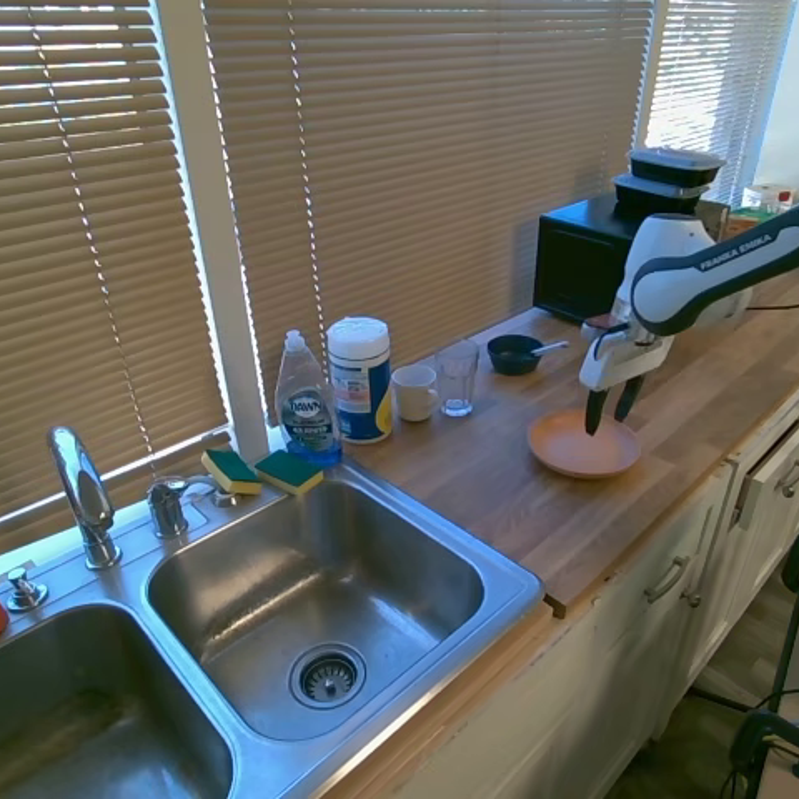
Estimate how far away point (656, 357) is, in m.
1.067
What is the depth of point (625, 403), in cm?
110.7
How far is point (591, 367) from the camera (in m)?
0.971
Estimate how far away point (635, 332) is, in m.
0.972
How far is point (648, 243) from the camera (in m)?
0.920
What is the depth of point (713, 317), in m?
0.856
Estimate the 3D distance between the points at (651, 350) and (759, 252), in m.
0.316
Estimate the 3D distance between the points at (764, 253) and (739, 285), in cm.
4.3
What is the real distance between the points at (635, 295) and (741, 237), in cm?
14.1
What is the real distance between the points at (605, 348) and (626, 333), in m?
0.050
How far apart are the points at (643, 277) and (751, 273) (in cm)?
13.0
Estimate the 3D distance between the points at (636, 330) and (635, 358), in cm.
6.3
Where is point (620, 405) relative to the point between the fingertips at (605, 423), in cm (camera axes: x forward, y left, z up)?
1.7, -3.0, 3.0
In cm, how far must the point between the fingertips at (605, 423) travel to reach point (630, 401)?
5.5
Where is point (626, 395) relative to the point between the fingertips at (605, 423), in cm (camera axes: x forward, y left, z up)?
0.3, -3.6, 4.7
